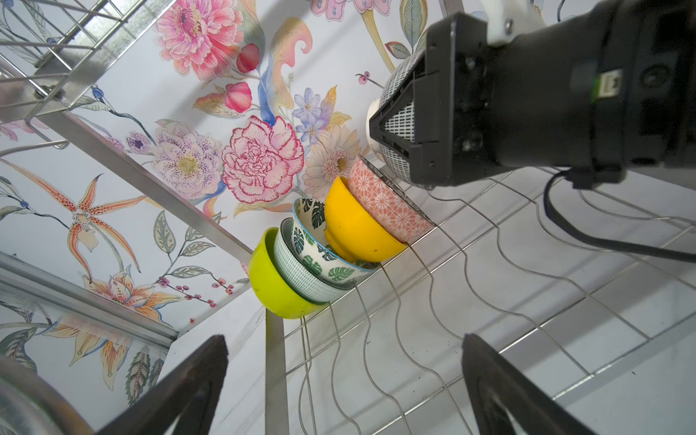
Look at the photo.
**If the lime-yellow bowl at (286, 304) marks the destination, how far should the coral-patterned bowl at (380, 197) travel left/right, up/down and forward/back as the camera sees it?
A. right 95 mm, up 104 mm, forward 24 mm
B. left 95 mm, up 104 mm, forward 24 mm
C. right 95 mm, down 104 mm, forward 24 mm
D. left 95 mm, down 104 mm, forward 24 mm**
D

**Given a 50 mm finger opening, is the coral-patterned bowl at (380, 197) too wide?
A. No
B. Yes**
A

